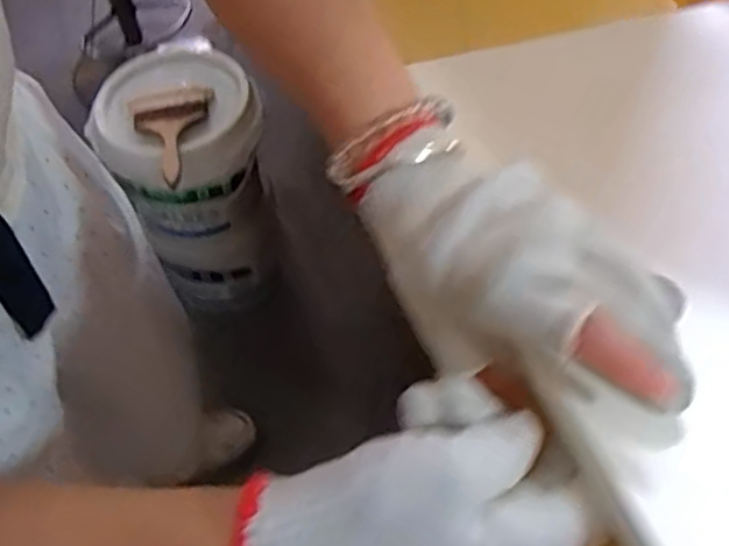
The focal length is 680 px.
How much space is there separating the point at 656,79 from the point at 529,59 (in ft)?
0.262

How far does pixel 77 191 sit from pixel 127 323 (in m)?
0.205

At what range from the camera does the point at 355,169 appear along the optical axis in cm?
32.9

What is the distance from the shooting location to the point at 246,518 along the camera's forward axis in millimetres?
259

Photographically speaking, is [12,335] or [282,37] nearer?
[282,37]

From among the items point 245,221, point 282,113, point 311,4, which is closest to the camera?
point 311,4

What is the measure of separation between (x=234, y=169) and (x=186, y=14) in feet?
3.034

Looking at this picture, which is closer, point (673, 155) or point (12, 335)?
point (673, 155)

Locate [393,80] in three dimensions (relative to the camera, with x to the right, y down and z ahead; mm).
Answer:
(14, -94, 330)

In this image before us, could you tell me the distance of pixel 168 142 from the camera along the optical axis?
39.14 inches

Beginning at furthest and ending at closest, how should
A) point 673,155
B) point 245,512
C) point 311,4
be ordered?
point 673,155 > point 311,4 > point 245,512

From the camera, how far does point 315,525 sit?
247 millimetres

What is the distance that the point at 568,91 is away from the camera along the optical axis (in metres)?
0.450

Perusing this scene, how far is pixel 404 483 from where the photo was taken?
0.812ft

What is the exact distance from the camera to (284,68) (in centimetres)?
35.0

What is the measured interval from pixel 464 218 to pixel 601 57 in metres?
0.227

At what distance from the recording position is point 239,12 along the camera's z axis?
0.344 m

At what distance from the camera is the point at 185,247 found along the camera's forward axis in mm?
1205

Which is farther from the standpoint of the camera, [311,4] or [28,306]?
[28,306]

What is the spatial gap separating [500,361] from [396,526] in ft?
0.297

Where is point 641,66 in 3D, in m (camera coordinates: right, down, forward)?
(0.180, -0.135, 0.453)

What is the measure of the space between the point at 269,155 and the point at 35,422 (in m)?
1.249

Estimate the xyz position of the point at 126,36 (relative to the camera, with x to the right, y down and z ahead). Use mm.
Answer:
(-641, -636, 1771)
